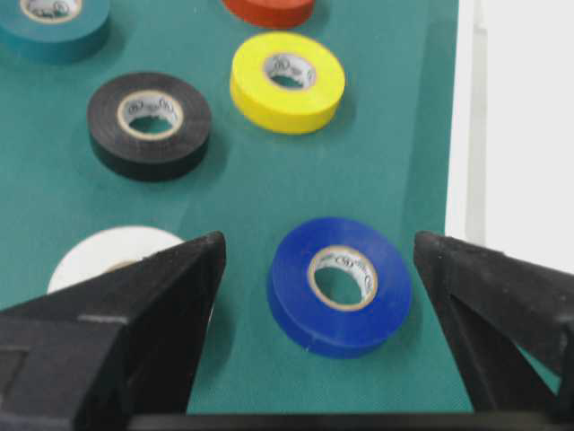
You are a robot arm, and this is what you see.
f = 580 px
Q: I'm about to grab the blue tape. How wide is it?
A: about 7.6 cm
